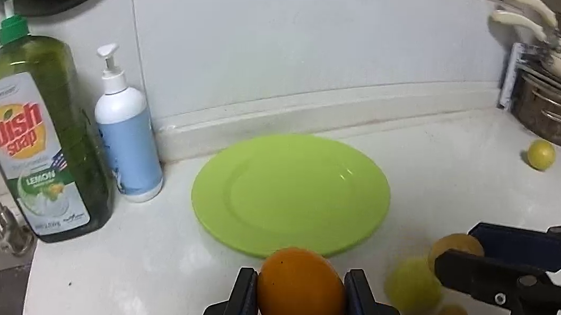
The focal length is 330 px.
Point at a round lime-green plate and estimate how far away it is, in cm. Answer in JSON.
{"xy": [265, 195], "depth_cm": 37.1}
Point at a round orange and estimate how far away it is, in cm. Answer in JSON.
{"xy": [300, 290], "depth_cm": 10.4}
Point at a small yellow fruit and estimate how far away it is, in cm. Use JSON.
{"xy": [542, 152], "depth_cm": 42.5}
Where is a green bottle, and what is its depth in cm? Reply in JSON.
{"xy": [44, 140], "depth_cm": 23.5}
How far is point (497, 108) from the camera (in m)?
0.655
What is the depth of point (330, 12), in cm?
40.9
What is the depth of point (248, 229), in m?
0.321
